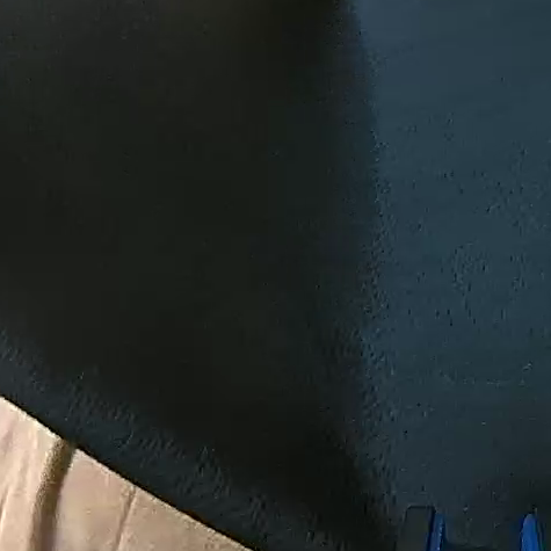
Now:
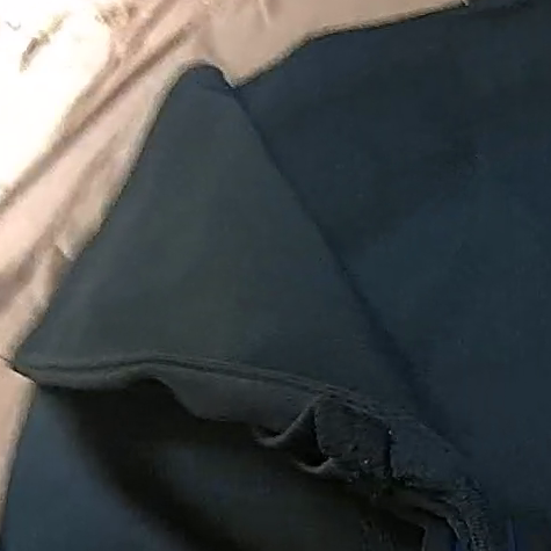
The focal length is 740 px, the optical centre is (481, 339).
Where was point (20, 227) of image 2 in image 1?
out of view
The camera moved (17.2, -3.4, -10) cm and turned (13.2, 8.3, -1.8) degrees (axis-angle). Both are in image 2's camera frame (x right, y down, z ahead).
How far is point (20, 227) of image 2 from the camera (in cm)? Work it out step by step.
Same point in image 1: out of view, so can't triangulate
Depth ≈ 48.1 cm
